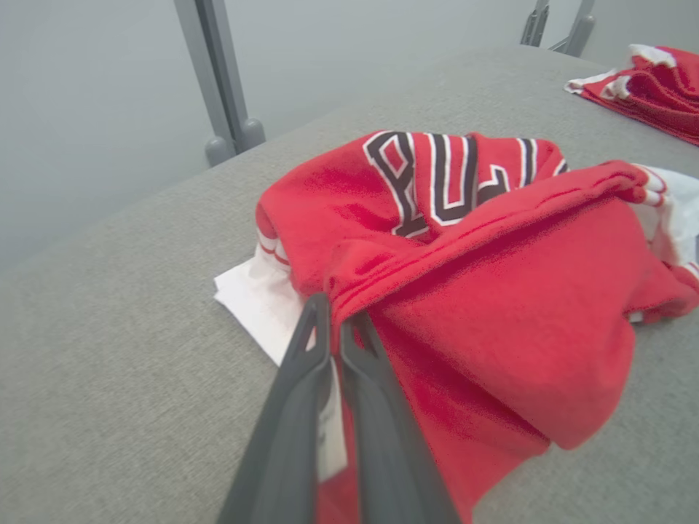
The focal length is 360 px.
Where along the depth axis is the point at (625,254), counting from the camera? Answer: 140 mm
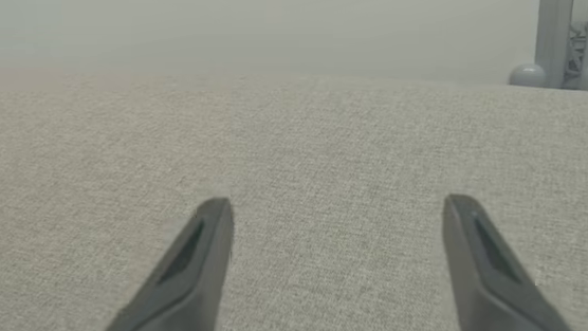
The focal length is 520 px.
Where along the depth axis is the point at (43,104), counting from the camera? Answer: 411 mm
